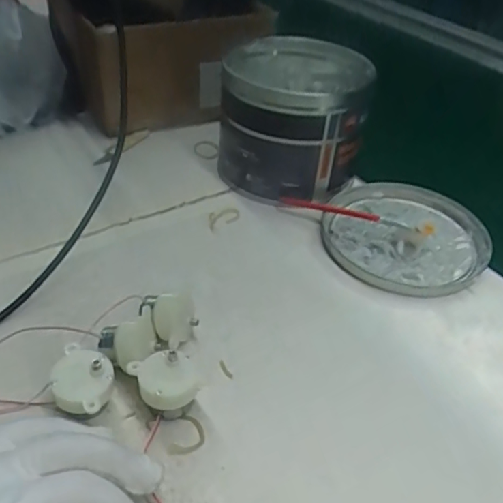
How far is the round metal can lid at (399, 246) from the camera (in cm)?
43.0
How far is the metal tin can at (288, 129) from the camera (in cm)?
48.5
